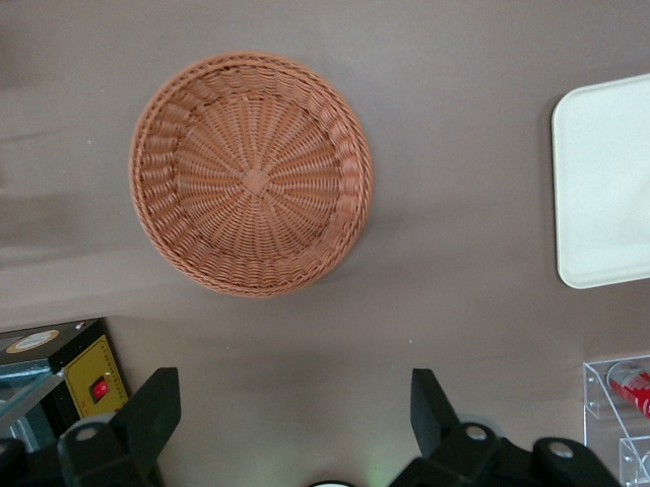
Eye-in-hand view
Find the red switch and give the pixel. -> (100, 390)
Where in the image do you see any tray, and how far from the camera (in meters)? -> (609, 182), 0.513 metres
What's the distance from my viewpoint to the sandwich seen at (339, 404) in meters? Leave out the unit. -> Sandwich not visible.
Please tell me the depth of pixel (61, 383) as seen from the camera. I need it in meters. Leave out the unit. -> 0.482
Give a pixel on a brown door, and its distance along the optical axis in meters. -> No brown door visible.
